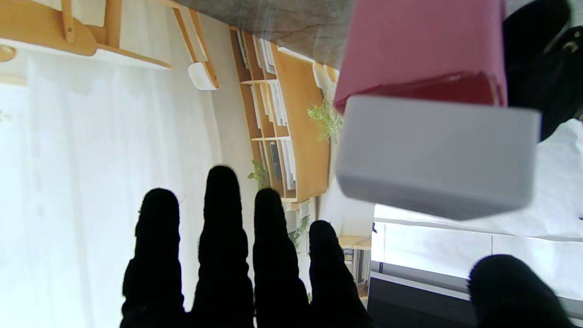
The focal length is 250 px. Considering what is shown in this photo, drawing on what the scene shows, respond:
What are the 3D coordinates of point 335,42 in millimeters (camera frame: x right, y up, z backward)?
(98, 272, -573)

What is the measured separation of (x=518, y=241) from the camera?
4.869 ft

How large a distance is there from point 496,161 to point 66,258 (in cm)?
36.0

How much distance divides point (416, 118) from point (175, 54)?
404 millimetres

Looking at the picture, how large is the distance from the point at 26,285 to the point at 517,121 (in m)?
0.382

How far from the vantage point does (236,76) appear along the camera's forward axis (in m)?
0.474

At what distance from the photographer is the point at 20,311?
224 millimetres

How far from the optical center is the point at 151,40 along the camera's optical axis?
14.49 inches

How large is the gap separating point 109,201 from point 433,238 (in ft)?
6.128

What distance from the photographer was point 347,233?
85.5cm

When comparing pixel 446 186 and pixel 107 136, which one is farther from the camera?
pixel 107 136

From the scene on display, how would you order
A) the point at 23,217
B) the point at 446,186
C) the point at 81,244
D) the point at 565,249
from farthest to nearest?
the point at 565,249
the point at 81,244
the point at 23,217
the point at 446,186

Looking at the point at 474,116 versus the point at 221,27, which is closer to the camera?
the point at 474,116

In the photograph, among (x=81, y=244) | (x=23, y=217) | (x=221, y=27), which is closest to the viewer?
(x=23, y=217)

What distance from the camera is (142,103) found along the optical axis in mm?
340

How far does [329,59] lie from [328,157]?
26.7 cm

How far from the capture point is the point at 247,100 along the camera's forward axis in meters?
0.479

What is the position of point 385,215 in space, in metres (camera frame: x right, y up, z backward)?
(0.673, -0.370, -1.842)

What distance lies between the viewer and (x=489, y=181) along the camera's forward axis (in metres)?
0.086

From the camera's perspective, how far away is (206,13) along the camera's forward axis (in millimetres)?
448

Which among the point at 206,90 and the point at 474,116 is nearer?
the point at 474,116

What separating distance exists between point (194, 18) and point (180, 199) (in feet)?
1.025

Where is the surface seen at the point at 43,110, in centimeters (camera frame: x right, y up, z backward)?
(-26.5, 5.8, -26.2)
